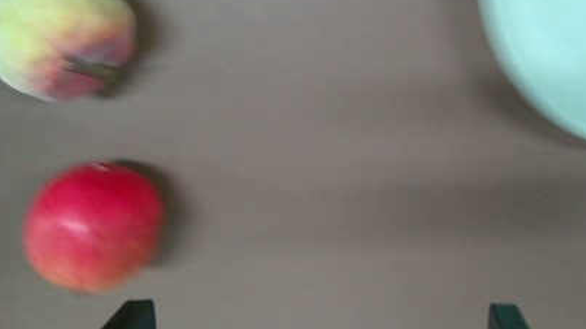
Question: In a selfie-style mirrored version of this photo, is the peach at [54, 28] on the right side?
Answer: yes

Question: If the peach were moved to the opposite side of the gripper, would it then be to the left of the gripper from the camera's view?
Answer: no

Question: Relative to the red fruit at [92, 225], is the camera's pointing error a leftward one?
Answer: no

